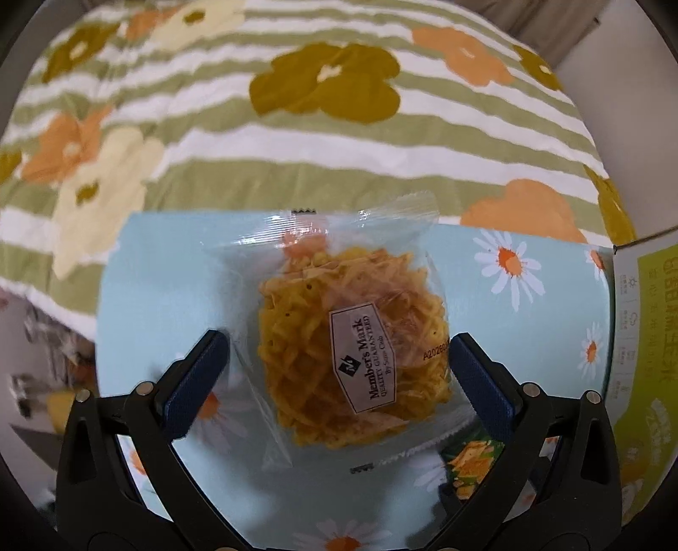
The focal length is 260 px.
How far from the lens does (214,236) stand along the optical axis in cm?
13.1

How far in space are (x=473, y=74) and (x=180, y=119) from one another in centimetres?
64.1

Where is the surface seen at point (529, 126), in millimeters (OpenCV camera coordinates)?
(453, -319, 435)

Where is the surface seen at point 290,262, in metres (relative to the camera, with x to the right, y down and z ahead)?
(-0.024, 0.001, 0.125)

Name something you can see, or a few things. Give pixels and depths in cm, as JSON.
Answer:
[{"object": "light blue daisy-print table", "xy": [165, 271], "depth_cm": 11.6}, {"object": "striped flower-print bedcover", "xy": [297, 126], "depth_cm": 34.5}]

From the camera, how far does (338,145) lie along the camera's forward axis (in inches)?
13.76

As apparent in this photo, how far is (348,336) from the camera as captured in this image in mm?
94

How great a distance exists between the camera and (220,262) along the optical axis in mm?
122

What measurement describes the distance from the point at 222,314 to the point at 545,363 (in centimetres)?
20.7

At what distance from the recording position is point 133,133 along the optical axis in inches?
12.28

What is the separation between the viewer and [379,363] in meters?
0.092

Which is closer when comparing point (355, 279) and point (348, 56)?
point (355, 279)

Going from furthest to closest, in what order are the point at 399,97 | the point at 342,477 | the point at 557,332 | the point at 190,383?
the point at 399,97
the point at 557,332
the point at 342,477
the point at 190,383

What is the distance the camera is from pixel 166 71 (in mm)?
358

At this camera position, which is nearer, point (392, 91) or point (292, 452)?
point (292, 452)

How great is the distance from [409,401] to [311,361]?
4.4cm

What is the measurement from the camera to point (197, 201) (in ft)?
0.919

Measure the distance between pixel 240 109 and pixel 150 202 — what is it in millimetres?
197
